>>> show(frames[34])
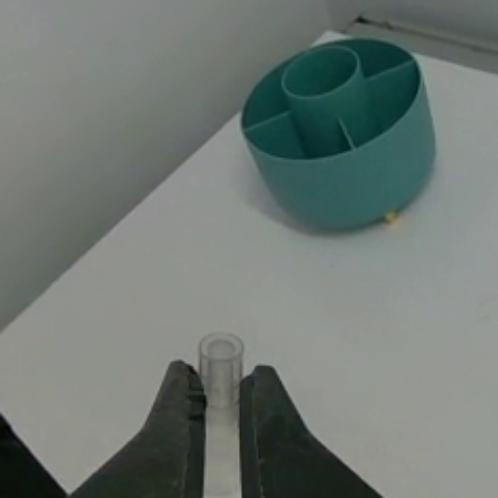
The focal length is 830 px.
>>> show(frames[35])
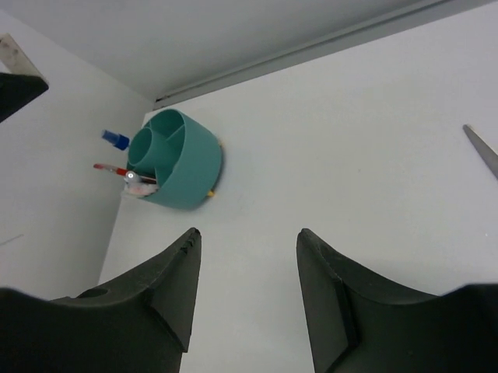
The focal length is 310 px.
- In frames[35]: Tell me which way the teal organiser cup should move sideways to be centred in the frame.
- right
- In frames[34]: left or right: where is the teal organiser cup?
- right
